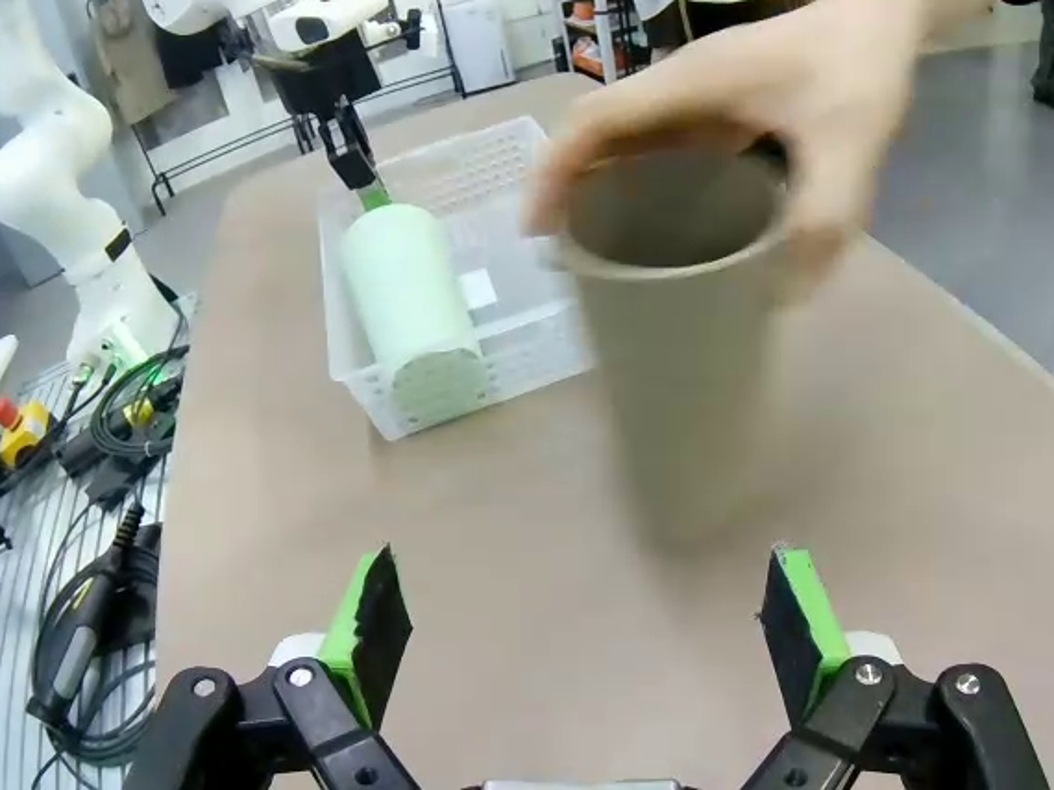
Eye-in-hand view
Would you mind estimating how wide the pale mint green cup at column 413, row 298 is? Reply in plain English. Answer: Close to 0.070 metres.
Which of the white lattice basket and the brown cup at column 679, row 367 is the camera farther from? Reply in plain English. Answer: The white lattice basket, by depth.
